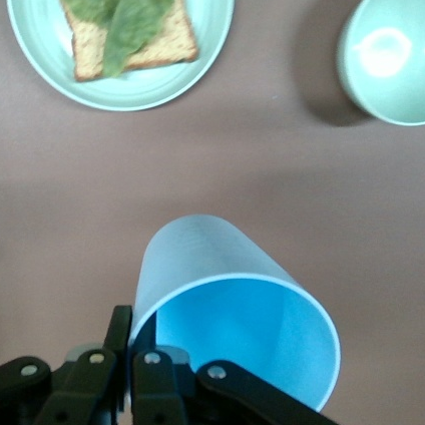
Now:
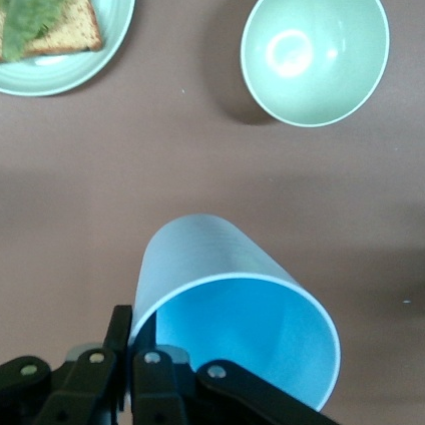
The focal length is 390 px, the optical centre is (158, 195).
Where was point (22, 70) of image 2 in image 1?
[117, 86]
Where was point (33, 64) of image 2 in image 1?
[128, 79]
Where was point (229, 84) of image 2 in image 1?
[320, 87]
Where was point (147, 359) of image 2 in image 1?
on the gripper
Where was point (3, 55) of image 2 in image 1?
[103, 72]
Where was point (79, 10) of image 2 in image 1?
[176, 22]
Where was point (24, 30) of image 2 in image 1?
[125, 46]
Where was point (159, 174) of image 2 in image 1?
[252, 182]
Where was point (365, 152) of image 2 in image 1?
out of view
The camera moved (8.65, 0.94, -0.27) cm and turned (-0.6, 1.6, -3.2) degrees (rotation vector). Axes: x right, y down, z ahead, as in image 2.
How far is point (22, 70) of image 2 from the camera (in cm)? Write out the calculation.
Match in image 1: (117, 86)
Lens distortion: small
Without the rotation = (117, 86) rotated by (0.6, -1.6, 3.2) degrees = (112, 79)
Shift in x = 112 - 22 = 90 px
Pixels from centre = 112 - 158 = -46 px
Depth = (focal length × move right - pixels from centre × move ahead) / shift = (390 × 8.65 - (-46) × (-0.27)) / 90 = (3373.5 - 12.42) / 90 = 3361.08 / 90 = 37.3 cm
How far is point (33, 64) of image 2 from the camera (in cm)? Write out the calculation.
Match in image 1: (128, 79)
Lens distortion: small
Without the rotation = (128, 79) rotated by (0.6, -1.6, 3.2) degrees = (124, 72)
Shift in x = 124 - 33 = 91 px
Pixels from centre = 124 - 158 = -34 px
Depth = (focal length × move right - pixels from centre × move ahead) / shift = (390 × 8.65 - (-34) × (-0.27)) / 91 = (3373.5 - 9.18) / 91 = 3364.32 / 91 = 37.0 cm
